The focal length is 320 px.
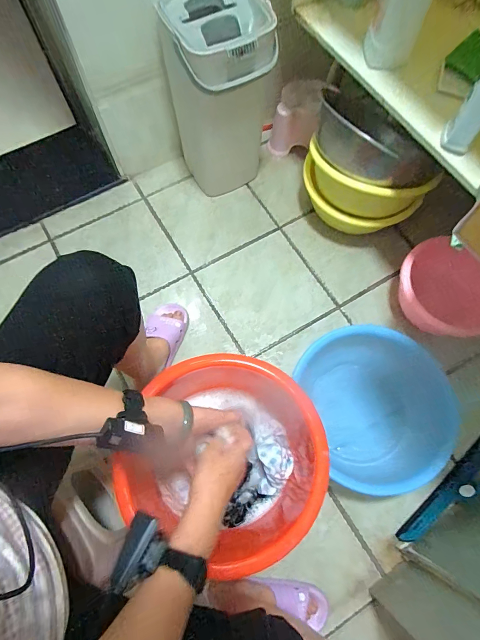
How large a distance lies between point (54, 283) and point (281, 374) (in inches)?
13.58

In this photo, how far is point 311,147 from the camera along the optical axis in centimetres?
87.2

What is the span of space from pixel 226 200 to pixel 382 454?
2.690 feet

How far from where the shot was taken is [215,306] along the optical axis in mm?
897

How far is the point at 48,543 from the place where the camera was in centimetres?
35.0

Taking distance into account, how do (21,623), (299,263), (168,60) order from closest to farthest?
1. (21,623)
2. (168,60)
3. (299,263)

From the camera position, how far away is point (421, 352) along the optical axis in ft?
2.593

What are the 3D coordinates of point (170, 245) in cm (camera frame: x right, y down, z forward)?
(-20.2, -20.3, 97.3)

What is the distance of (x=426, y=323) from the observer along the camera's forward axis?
811mm

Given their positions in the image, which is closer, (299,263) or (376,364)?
(376,364)

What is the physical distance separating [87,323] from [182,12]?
70.1cm

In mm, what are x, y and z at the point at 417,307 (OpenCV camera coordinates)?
(441, -21, 819)

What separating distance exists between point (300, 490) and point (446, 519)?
1.150ft

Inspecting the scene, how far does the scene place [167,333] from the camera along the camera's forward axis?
2.592 feet

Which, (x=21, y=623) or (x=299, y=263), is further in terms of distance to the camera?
(x=299, y=263)

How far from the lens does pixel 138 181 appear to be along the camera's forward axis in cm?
103.4

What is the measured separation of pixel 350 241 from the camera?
96.9cm

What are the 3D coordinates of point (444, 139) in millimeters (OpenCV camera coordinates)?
(353, -302, 603)

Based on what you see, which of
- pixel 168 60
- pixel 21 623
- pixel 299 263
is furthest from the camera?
pixel 299 263

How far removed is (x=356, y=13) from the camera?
796mm

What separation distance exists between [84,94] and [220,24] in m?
0.345

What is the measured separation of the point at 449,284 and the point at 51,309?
0.826m
